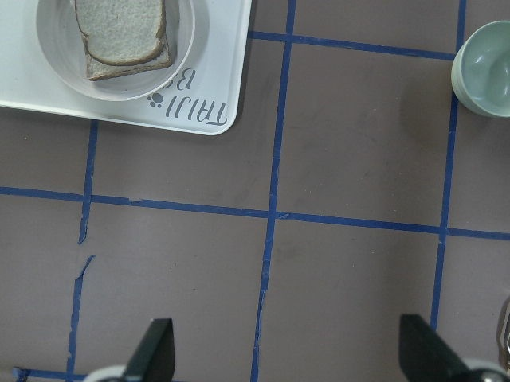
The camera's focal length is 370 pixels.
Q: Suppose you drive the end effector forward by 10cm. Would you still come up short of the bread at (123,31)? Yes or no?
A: yes
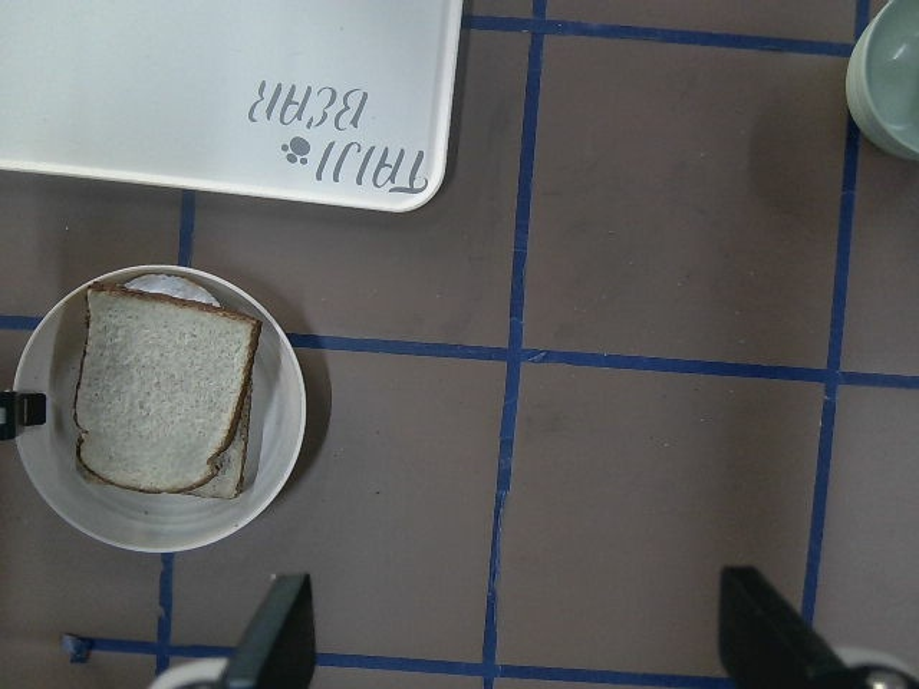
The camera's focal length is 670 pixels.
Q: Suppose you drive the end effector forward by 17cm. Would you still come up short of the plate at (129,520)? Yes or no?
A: yes
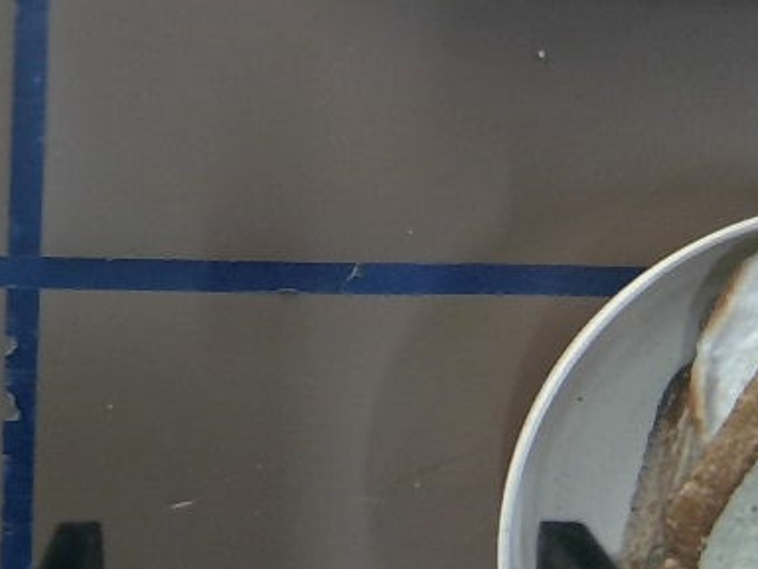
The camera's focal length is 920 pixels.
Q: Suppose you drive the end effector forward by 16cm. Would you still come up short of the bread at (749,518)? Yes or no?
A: no
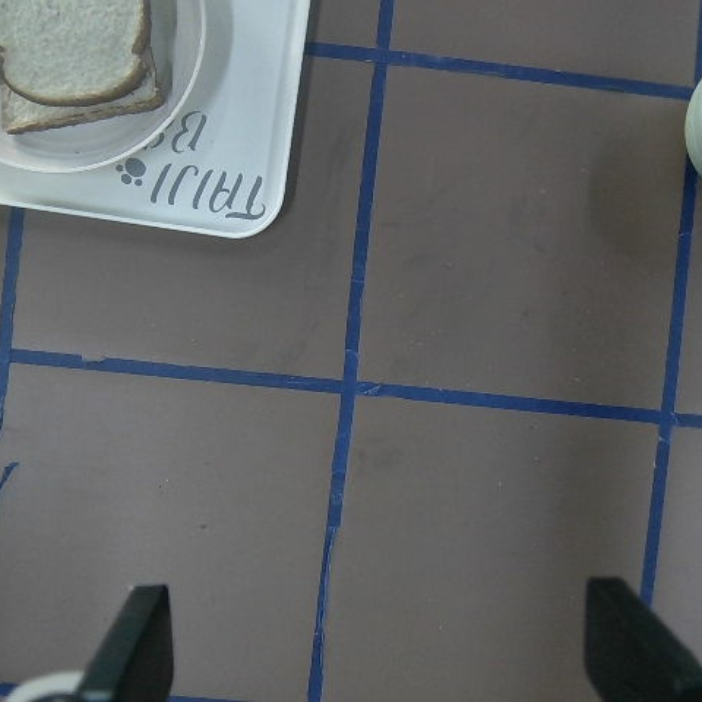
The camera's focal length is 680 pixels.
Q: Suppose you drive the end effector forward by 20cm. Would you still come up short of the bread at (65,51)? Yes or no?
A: yes
